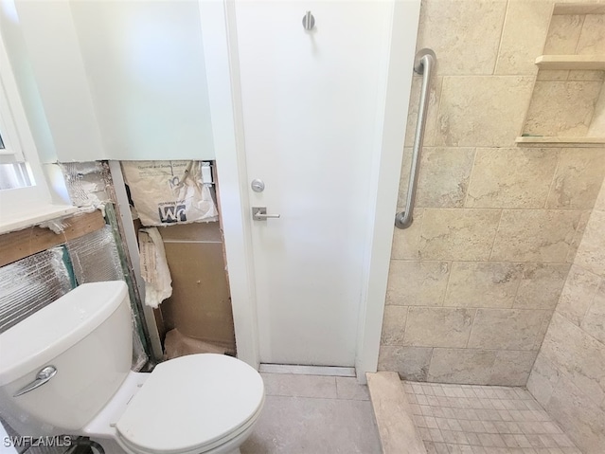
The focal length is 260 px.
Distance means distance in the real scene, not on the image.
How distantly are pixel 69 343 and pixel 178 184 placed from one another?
730mm

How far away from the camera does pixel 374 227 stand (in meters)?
1.10

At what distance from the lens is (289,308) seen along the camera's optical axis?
4.69 ft

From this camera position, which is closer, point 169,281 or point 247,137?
point 247,137

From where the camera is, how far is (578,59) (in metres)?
0.86

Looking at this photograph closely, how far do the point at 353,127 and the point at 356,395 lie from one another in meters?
1.36

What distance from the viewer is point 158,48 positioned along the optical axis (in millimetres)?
1020

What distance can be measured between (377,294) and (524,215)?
0.69 metres

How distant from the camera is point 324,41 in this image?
104 cm

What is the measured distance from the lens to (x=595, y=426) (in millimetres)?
1032

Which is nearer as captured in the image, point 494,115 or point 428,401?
point 494,115

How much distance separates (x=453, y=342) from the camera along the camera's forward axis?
1.28 m

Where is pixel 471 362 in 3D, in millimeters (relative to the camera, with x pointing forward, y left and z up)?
(1319, -866, -696)

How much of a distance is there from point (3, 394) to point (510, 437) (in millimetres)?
1800

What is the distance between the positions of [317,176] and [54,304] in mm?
1082

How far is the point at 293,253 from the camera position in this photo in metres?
1.33

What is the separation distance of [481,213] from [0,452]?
154cm

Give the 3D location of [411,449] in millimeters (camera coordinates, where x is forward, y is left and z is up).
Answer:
(1039, -441, -901)

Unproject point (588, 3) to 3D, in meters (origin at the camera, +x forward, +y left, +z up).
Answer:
(0.85, -0.95, 0.74)

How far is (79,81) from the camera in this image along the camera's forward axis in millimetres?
1034

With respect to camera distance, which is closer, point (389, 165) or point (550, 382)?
point (389, 165)
